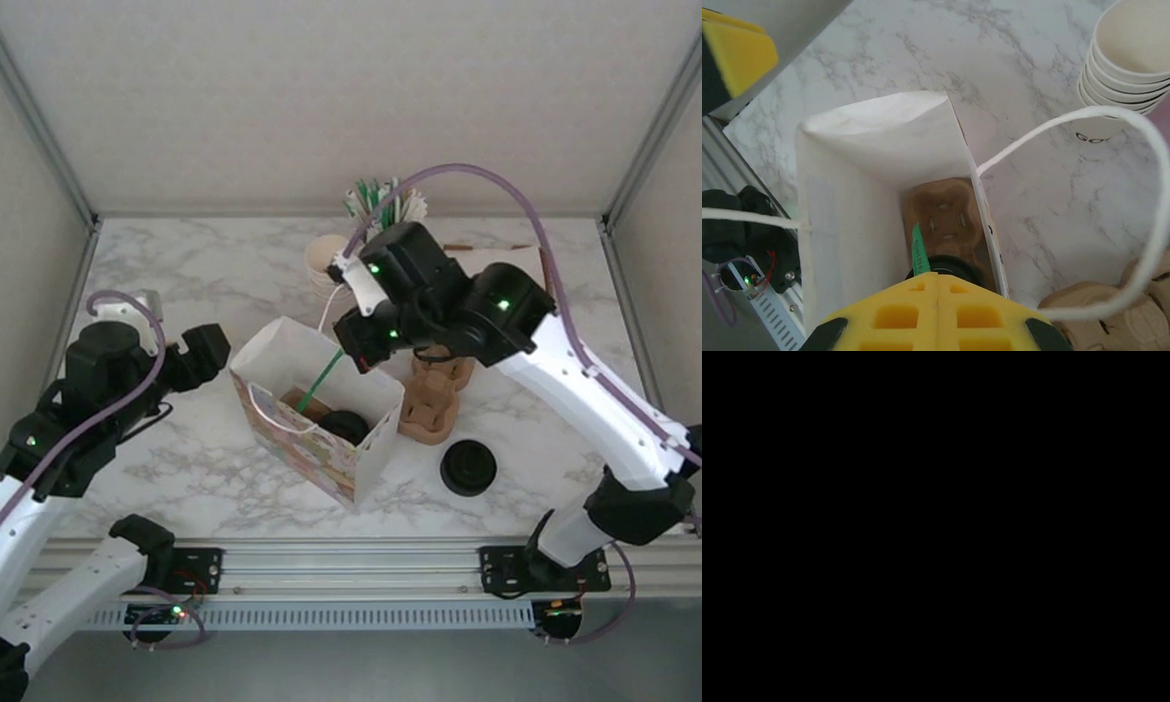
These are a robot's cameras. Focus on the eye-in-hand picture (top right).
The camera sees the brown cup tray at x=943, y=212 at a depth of 0.437 meters.
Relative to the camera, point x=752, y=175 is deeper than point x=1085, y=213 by 0.133 meters.
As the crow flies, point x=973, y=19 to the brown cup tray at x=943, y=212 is 0.357 meters.
